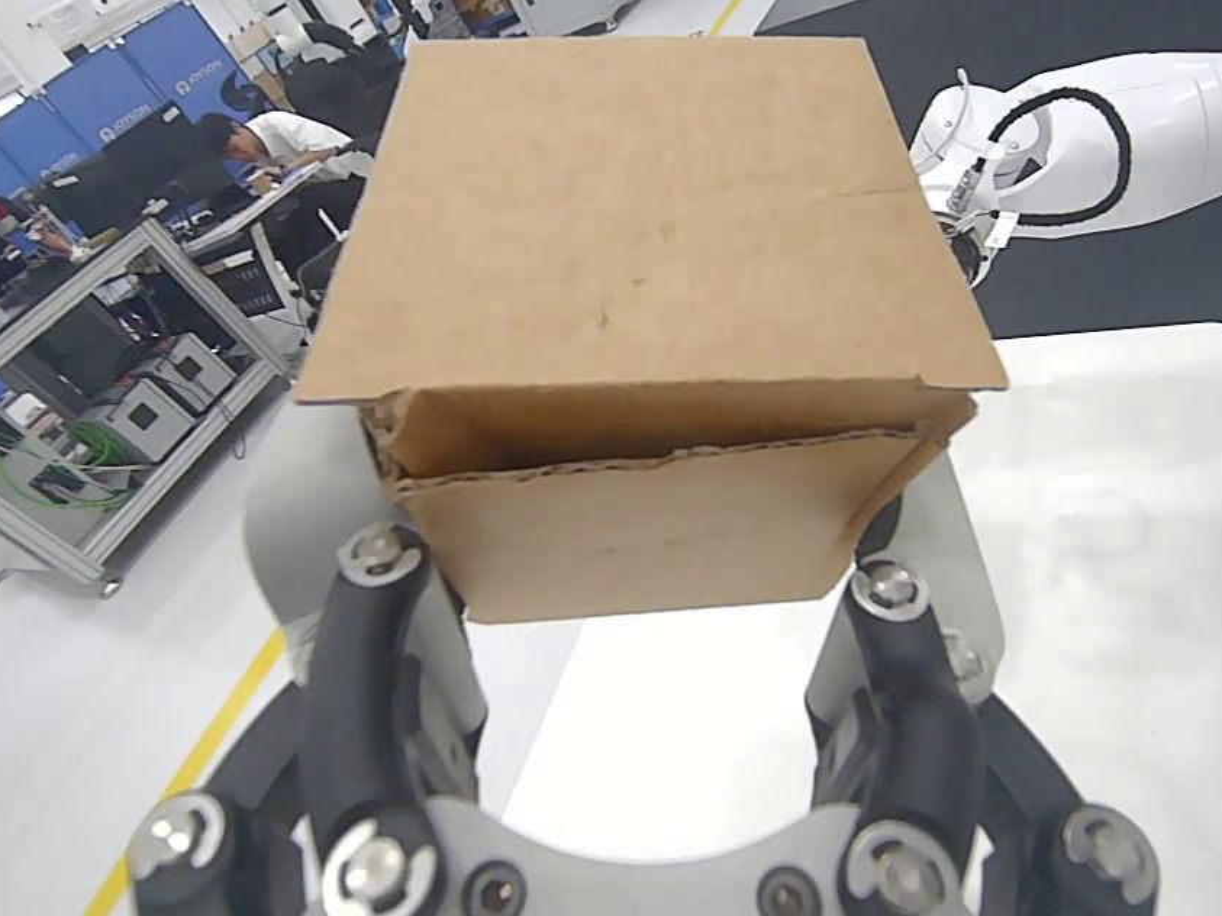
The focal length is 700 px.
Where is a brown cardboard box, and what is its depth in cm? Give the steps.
Position in the image: (637, 218)
Edge pixels: (314, 339), (980, 312)
Size in pixels = sqrt((980 - 314)^2 + (339 - 312)^2) = 667 px
True size ≈ 8.3 cm
Distance = focal length * true size / size in pixels = 700 * 8.3 / 667 = 8.7 cm
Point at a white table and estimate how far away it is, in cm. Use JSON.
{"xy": [1128, 586], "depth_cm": 51.9}
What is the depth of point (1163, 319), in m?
1.249
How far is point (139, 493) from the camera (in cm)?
265.1
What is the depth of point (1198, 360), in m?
0.623
